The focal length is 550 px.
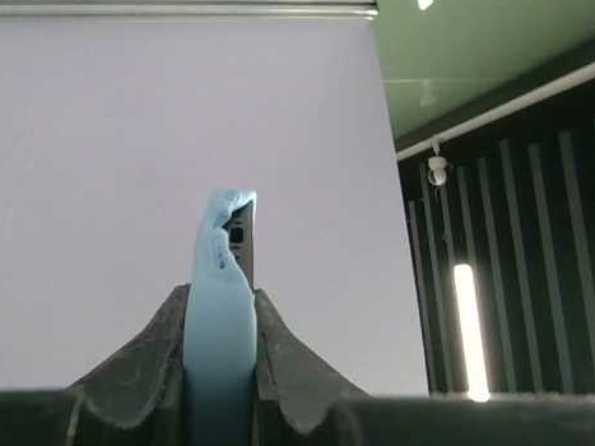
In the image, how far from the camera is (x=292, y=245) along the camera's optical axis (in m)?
0.904

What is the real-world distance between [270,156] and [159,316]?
81.3 cm

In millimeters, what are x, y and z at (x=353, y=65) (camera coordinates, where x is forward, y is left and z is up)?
(983, -95, 276)

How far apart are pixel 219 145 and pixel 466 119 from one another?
1.667 metres

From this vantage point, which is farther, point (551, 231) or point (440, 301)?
point (440, 301)

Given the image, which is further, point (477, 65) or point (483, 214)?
point (483, 214)

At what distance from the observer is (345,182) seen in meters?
0.945

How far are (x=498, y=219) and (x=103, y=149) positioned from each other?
2005mm

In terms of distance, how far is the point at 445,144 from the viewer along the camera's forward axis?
2613 millimetres

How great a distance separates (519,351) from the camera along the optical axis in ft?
7.846

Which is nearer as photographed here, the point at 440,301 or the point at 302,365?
the point at 302,365

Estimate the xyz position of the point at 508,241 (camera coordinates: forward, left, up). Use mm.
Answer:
(2433, -881, -79)

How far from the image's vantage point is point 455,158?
2684mm

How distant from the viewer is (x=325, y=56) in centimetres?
97.0

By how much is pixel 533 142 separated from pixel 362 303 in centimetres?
161.9

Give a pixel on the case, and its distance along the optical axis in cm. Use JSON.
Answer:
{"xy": [219, 335], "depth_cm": 9.5}

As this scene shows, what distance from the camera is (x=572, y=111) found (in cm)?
206.1

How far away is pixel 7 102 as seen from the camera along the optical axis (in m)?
0.794
